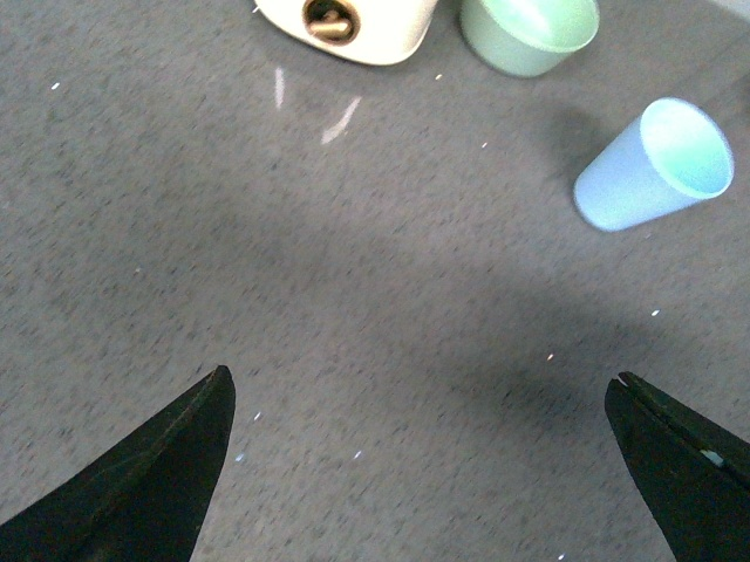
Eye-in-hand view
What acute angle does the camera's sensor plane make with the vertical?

About 64°.

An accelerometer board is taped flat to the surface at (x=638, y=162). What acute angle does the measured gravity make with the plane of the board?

About 8°.

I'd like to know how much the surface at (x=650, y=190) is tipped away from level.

About 85°.

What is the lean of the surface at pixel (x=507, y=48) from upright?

About 14°.

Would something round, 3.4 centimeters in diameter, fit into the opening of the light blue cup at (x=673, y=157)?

Yes.

